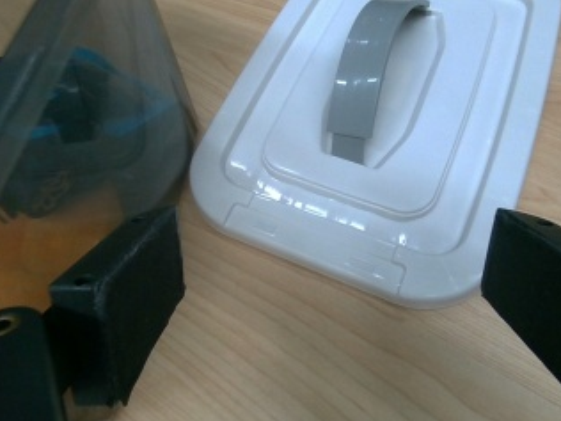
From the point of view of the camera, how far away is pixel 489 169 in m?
0.195

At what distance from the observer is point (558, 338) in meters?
0.074

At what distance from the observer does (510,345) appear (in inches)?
6.60

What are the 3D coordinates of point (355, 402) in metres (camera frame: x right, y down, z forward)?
(0.033, 0.084, 0.167)

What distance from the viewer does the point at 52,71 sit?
105 millimetres

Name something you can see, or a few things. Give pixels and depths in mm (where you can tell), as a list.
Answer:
- container wall [52,132]
- white lid [380,150]: 208 mm

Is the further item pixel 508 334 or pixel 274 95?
pixel 274 95

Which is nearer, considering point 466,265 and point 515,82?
point 466,265

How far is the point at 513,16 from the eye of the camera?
9.31 inches

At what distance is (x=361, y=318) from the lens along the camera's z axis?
0.595 feet

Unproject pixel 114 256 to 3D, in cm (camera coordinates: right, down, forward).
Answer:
(-3.2, 0.9, 7.4)

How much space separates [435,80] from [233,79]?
0.416 feet

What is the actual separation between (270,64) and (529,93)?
5.97 inches

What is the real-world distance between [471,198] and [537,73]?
0.298ft

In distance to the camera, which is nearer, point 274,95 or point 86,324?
point 86,324

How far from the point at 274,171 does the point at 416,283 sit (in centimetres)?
9.3

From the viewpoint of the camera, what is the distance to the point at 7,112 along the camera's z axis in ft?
0.313

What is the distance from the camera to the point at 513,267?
0.284 feet
